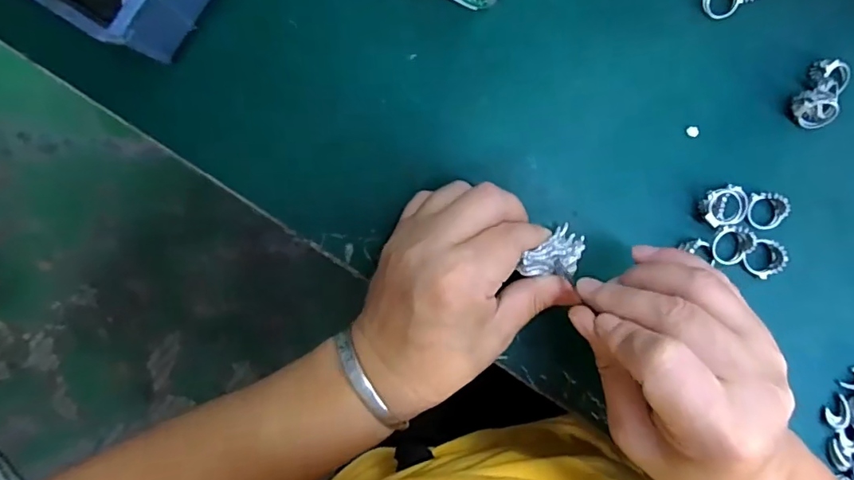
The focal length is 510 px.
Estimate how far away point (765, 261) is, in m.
0.287
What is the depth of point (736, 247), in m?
0.285
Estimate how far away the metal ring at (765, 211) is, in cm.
29.5
